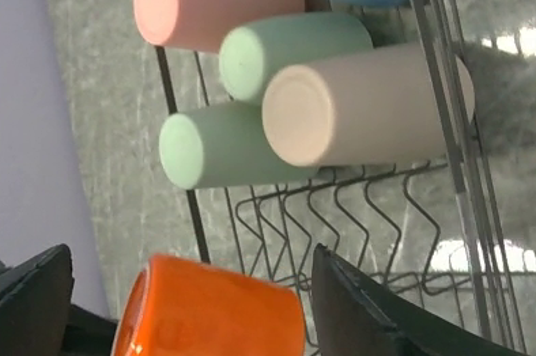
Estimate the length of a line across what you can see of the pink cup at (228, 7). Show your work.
True span ~ 14.3 cm
Edge pixels: (134, 7), (304, 7)
Span in the image = 304 - 134 = 170 px
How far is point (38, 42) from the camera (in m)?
0.940
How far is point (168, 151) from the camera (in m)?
0.431
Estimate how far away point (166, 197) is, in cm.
73.7
